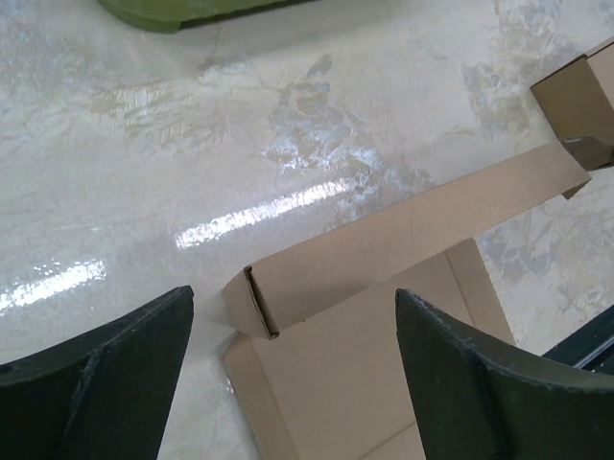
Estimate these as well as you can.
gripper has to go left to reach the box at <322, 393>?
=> No
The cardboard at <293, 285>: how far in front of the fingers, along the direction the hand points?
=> About 0.7 centimeters
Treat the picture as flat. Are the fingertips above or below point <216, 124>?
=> Below
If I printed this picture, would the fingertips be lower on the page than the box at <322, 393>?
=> No
